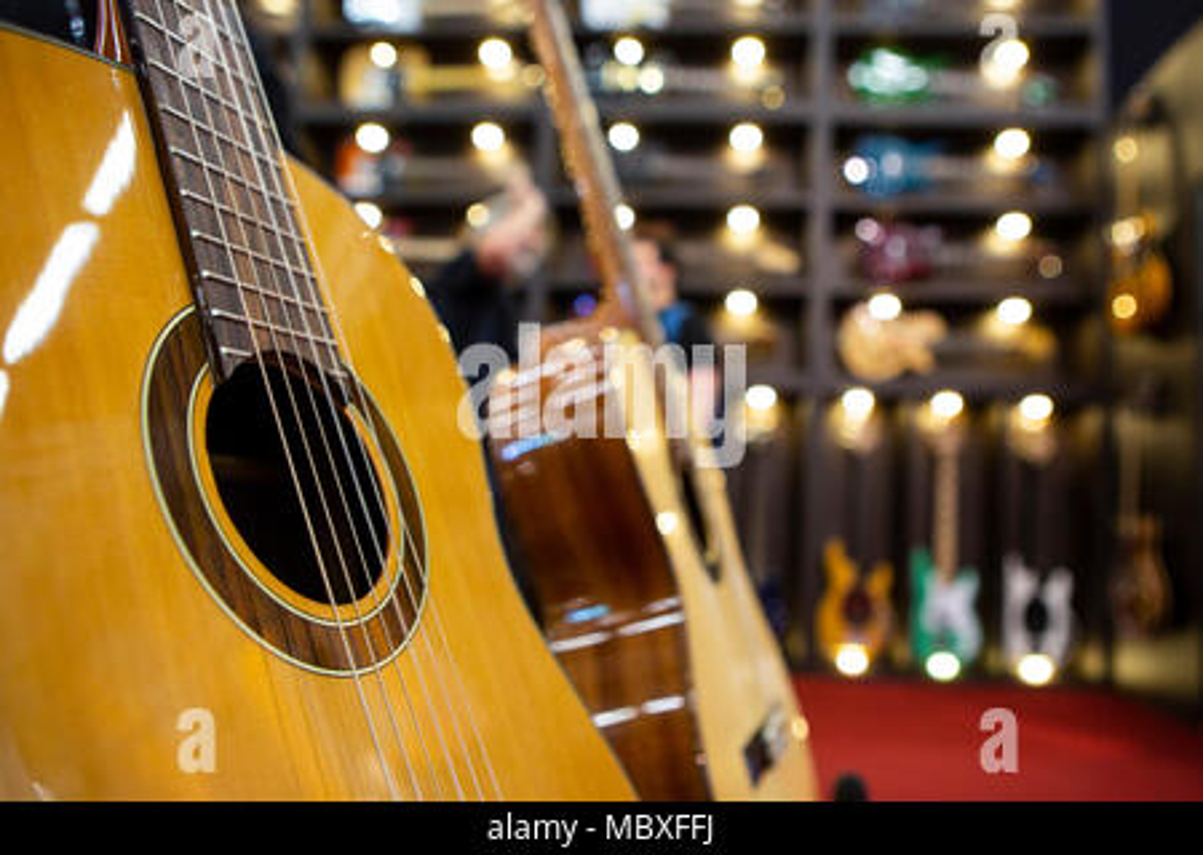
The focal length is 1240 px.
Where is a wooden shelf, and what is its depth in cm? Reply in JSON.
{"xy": [969, 116], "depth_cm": 465.7}
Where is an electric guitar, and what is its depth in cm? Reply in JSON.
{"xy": [939, 562], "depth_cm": 468.5}
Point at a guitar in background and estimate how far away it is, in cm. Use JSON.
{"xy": [846, 581], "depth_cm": 455.5}
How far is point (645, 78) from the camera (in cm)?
485.6
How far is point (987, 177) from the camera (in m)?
4.83
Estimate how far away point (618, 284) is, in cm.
240.9
